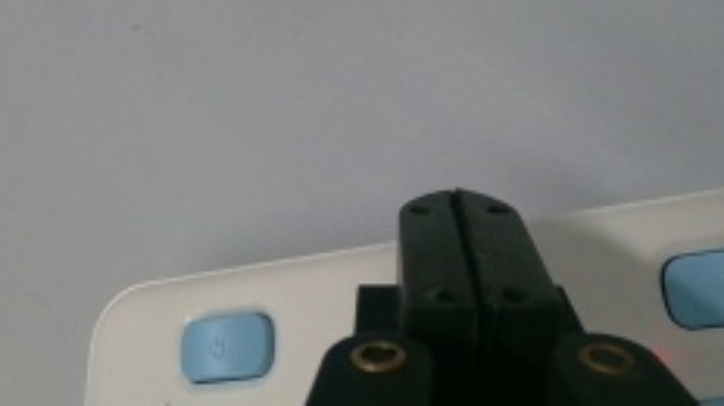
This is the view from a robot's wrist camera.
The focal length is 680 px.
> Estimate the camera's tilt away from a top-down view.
29 degrees
